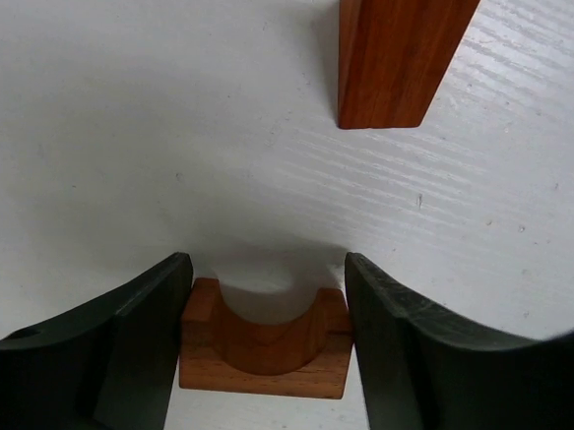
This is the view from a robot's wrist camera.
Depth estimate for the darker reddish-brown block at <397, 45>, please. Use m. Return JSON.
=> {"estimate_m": 0.102}
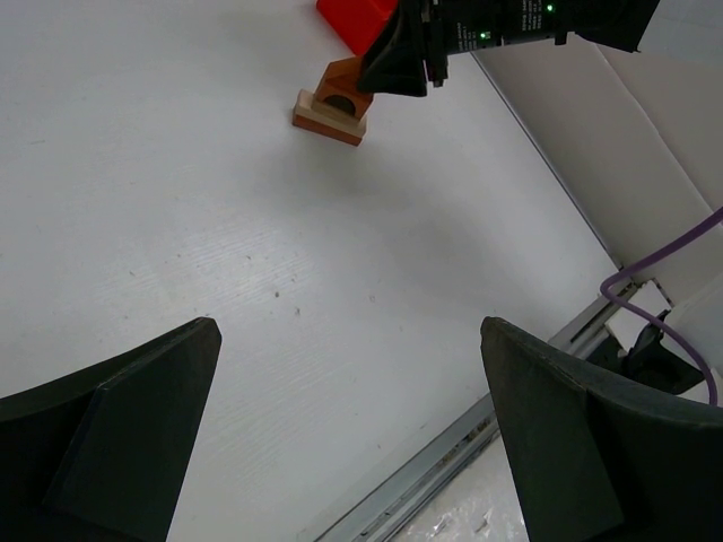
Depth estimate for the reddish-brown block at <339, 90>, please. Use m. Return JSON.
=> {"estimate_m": 0.501}
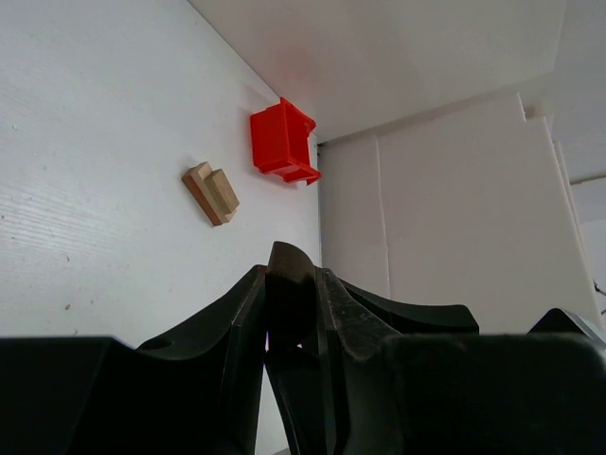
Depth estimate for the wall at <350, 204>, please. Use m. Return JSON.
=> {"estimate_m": 0.942}
